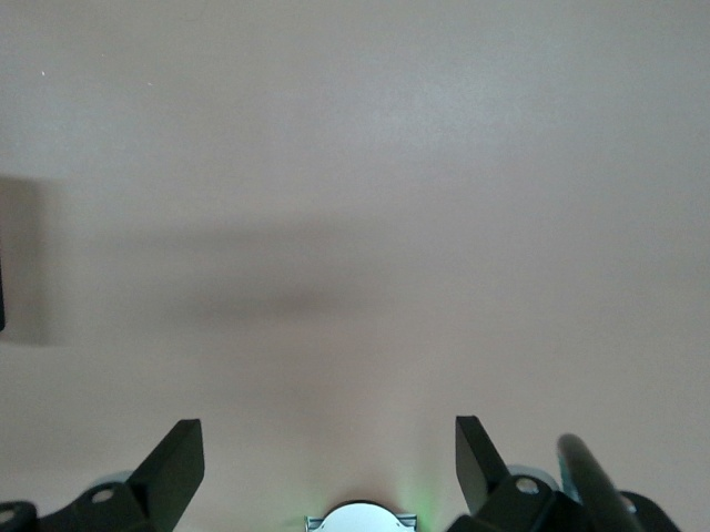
Of the point at (60, 487) and the point at (29, 34), which sits deeper in the scene? Answer: the point at (60, 487)
How far away does the point at (245, 177) sit from the point where this was shot? A rough figure will do. Answer: approximately 23 inches
Say how far the point at (29, 34) is from the point at (245, 177). A rough figure will do. Answer: approximately 13 inches
